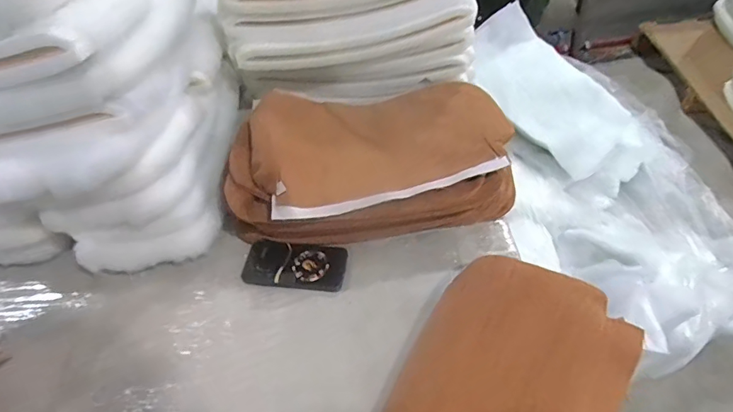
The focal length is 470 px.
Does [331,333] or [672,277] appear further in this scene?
[672,277]

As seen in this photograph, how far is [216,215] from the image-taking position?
0.810m

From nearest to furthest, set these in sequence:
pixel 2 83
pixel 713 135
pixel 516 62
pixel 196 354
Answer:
pixel 2 83 < pixel 196 354 < pixel 516 62 < pixel 713 135

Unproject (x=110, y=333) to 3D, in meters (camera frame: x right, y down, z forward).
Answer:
(-0.392, 0.195, 0.724)

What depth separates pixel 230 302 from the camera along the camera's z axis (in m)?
0.738

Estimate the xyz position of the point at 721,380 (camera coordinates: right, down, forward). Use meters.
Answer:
(0.963, 0.474, 1.282)

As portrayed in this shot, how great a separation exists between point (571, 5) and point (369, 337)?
1664mm

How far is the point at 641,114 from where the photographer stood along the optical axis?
155.0 centimetres

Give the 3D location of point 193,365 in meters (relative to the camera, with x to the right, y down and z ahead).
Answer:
(-0.247, 0.228, 0.675)

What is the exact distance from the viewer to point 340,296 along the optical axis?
0.735 metres

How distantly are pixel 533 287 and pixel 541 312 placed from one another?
3.5cm

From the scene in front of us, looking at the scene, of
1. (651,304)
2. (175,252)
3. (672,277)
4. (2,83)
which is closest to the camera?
(2,83)

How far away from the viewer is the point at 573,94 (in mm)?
1271

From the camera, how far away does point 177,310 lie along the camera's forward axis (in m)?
0.740

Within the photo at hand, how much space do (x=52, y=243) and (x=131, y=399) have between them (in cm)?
30.6

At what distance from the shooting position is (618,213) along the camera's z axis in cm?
126.9

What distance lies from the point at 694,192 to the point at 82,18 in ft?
5.170

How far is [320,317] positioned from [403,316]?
127 millimetres

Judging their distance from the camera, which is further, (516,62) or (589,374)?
(516,62)

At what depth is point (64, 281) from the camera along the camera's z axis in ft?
2.698

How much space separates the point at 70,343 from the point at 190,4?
0.579 m

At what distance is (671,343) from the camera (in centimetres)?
105.3

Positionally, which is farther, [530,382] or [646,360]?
[646,360]
